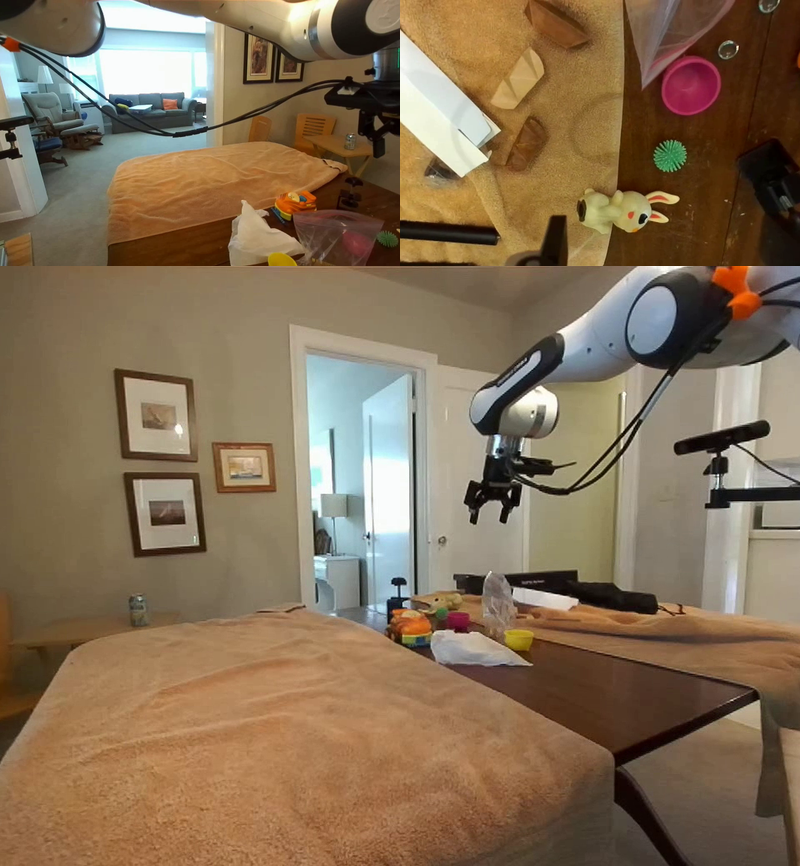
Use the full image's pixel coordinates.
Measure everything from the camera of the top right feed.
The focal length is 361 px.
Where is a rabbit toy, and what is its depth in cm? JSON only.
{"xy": [624, 212], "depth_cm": 46.0}
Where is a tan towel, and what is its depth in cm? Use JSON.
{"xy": [580, 72], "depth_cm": 38.1}
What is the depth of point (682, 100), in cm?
39.1
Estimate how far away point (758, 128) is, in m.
0.437
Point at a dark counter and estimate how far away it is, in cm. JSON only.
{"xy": [699, 265], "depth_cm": 60.1}
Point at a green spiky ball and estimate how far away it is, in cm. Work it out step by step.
Pixel: (670, 156)
Edge pixels: (652, 156), (687, 156)
Size in pixels = 687 - 652 = 35 px
True size ≈ 4.0 cm
Depth = focal length × true size / size in pixels = 361 × 4.0 / 35 = 41.3 cm
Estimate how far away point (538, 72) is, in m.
0.356
